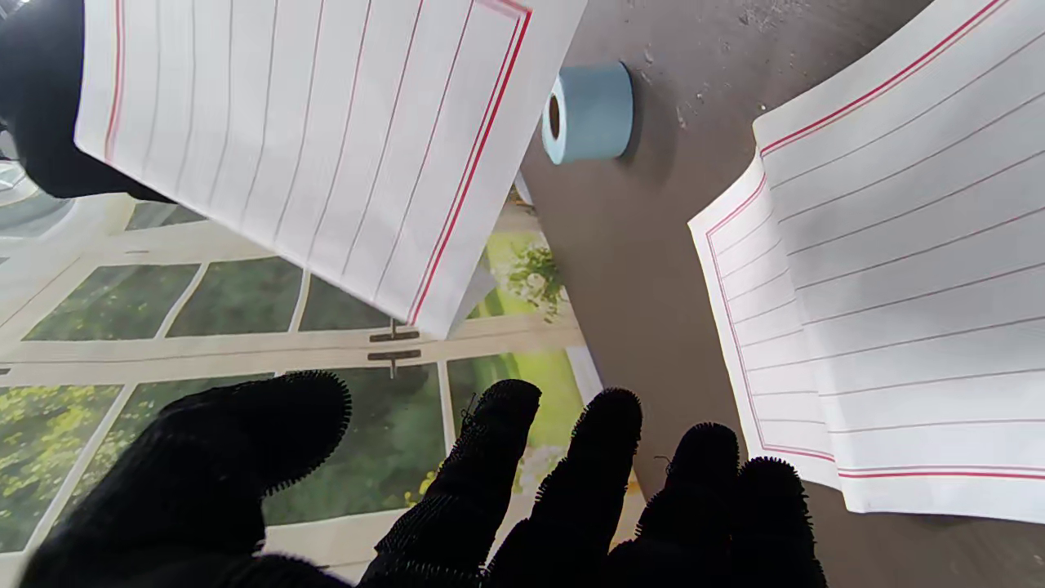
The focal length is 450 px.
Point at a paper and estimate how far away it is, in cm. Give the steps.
Location: (872, 256)
Edges: (867, 55), (867, 510)
Apparent size = 510 - 55 = 455 px
True size: about 19.3 cm
Distance = focal length * true size / apparent size = 450 * 19.3 / 455 = 19.1 cm
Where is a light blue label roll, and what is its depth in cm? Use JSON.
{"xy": [589, 109], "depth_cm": 39.1}
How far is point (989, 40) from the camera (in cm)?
13.7
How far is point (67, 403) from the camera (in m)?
0.516
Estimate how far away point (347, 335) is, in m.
0.626
